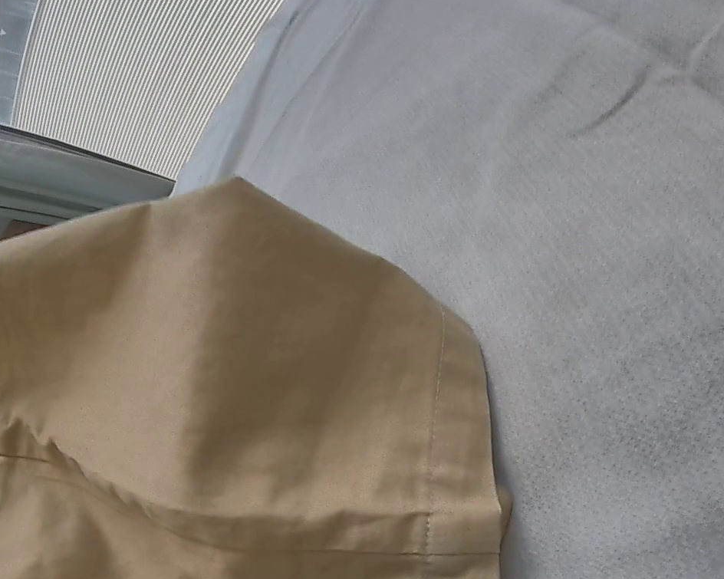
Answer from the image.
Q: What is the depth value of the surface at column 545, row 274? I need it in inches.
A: 4.9 in
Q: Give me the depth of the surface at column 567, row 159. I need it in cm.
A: 13.2 cm
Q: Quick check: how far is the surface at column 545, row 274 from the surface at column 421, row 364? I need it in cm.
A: 5.0 cm
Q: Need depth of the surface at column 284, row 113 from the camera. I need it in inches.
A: 16.4 in
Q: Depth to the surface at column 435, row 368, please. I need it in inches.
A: 4.8 in
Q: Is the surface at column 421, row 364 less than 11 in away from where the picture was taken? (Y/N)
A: Y
